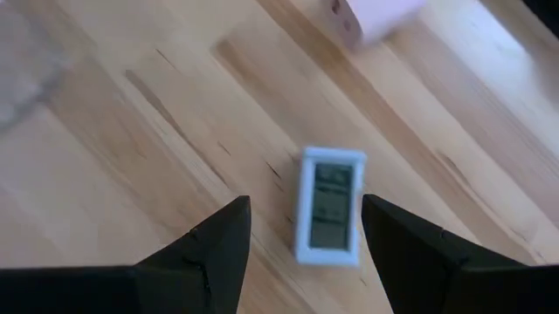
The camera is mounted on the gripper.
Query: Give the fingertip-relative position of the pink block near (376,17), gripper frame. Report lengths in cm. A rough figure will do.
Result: right 4 cm; up 7 cm; forward 7 cm
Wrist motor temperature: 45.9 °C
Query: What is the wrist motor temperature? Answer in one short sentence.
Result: The wrist motor temperature is 45.9 °C.
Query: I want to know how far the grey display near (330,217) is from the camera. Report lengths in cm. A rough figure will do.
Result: about 15 cm
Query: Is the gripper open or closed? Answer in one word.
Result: Open
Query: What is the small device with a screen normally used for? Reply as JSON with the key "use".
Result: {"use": "showing a reading on its screen"}
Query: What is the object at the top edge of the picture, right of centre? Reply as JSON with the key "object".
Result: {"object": "pale pink block-like object"}
